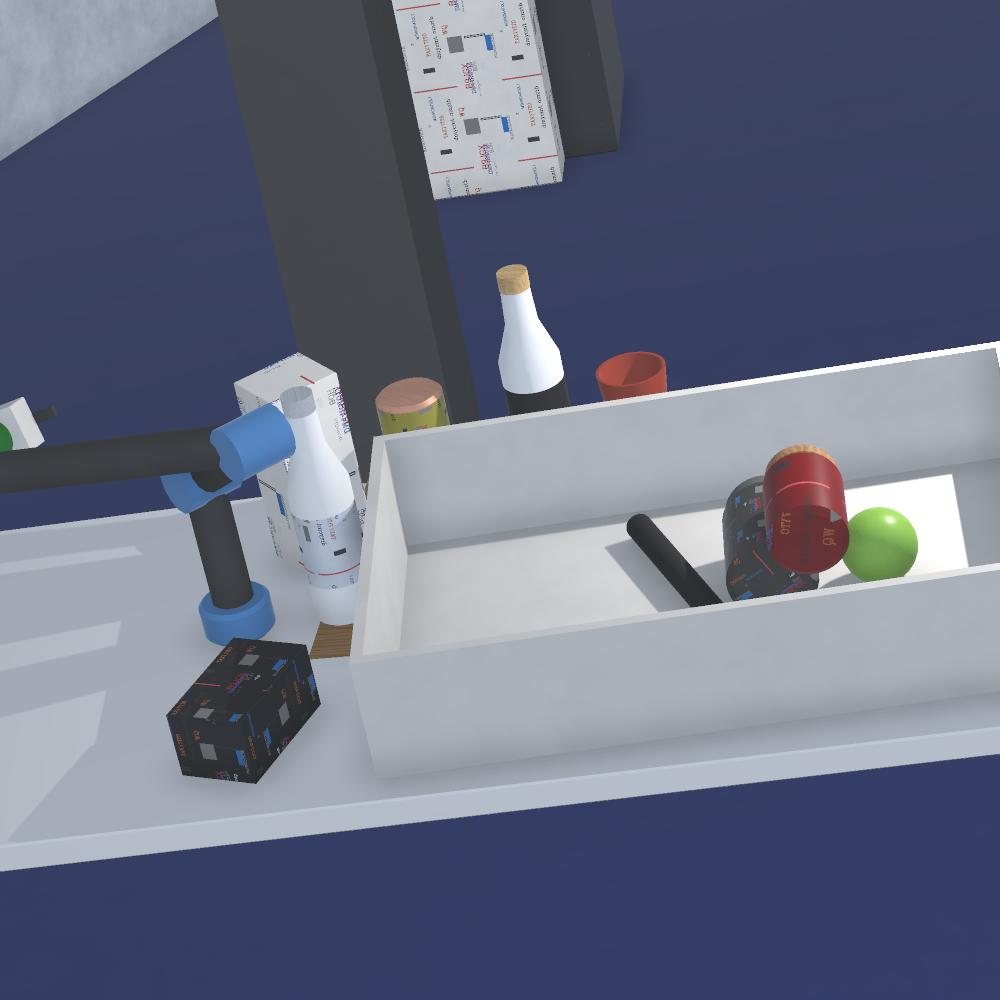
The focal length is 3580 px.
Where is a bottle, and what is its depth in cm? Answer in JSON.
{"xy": [322, 512], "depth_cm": 327.3}
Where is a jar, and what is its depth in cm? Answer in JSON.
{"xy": [805, 510], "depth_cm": 307.8}
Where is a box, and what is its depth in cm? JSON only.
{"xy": [243, 710], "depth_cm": 311.4}
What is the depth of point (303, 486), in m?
3.266
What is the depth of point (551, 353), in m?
3.410
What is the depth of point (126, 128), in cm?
667.0
